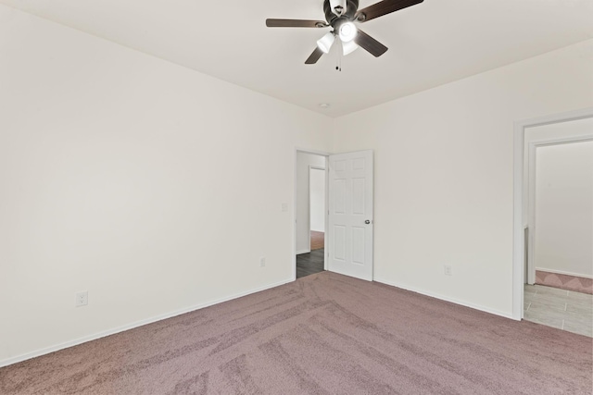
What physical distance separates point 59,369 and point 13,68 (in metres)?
2.32

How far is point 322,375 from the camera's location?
1873mm

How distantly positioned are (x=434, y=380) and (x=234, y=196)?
264 cm

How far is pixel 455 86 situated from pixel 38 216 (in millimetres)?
4427

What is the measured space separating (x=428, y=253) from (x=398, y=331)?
1319 millimetres

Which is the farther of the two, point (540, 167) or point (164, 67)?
point (540, 167)

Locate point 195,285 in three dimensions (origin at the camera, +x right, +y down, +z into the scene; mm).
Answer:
(-1157, 1013, 2971)

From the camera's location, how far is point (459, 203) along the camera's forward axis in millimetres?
3139

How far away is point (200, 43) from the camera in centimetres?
243

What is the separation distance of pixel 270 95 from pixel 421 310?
333 cm

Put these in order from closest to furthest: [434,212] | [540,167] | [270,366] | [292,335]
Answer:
[270,366], [292,335], [434,212], [540,167]

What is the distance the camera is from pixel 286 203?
387 cm

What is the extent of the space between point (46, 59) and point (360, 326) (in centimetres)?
364

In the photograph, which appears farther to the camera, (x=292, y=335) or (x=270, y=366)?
(x=292, y=335)

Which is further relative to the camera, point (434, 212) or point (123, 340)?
point (434, 212)

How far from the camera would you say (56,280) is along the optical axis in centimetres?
217

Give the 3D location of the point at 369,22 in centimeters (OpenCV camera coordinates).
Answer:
(59, -142, 210)

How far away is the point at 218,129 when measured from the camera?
3139 millimetres

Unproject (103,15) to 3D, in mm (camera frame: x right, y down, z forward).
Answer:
(-1537, -1452, 2053)

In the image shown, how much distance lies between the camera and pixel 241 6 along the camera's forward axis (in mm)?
1941

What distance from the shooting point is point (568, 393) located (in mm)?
1702

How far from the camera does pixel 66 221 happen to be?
2203 mm

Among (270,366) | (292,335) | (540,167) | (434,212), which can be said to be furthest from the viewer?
(540,167)
